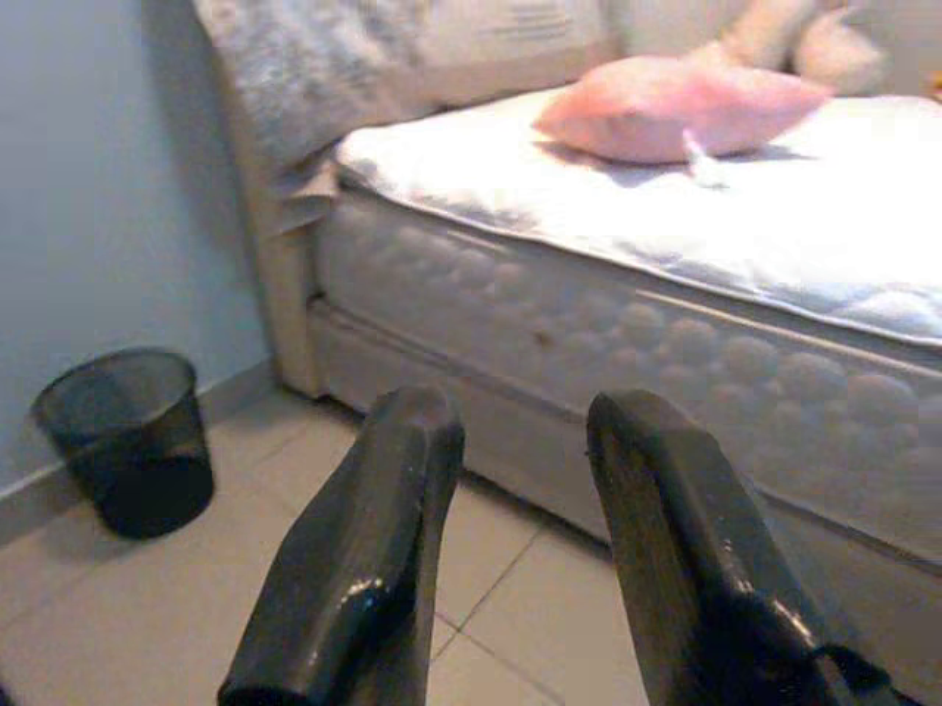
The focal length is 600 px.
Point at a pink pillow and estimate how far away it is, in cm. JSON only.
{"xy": [629, 111], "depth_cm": 81.5}
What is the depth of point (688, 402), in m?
0.788
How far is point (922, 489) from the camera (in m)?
0.658
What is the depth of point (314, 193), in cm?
106.8
